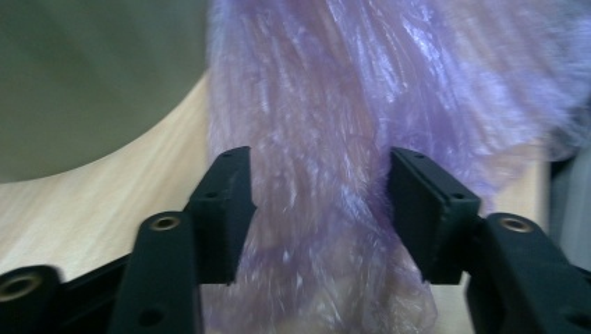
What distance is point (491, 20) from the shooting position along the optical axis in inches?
5.19

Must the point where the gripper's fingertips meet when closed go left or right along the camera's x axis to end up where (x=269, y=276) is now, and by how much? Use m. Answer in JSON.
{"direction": "left", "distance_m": 0.017}

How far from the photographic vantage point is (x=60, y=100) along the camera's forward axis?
9.1cm

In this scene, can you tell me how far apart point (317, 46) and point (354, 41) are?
0.051 feet

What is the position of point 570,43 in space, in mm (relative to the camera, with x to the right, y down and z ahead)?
(113, -51, 124)

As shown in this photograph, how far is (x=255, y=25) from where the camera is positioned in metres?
0.129

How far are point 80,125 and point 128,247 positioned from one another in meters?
0.045

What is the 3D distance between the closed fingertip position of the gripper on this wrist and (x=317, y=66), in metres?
0.042

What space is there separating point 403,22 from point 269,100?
0.069 m

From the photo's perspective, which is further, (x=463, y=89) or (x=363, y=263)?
(x=463, y=89)

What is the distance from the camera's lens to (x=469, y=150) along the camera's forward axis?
0.102 meters

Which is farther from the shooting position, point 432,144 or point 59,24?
point 432,144

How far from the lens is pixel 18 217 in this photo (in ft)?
0.364

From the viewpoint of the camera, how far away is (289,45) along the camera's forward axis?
0.123 meters

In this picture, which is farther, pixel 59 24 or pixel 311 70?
pixel 311 70

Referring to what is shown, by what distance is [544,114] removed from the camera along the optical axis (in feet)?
0.350

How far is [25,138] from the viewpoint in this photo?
0.096 m

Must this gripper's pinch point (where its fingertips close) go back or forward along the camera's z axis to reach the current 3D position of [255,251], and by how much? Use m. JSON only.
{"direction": "back", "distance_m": 0.022}

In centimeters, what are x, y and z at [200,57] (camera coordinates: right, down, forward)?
(-3.9, -4.5, 12.3)

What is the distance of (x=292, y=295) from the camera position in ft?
0.280

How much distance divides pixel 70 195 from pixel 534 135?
17.0cm

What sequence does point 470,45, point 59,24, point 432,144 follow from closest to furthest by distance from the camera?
1. point 59,24
2. point 432,144
3. point 470,45

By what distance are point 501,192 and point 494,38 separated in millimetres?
71

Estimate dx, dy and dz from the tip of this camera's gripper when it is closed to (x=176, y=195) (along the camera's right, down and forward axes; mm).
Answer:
(-55, 9, 2)

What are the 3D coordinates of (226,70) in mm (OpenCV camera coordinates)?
(-28, -39, 121)

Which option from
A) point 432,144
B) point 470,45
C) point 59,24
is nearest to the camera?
point 59,24
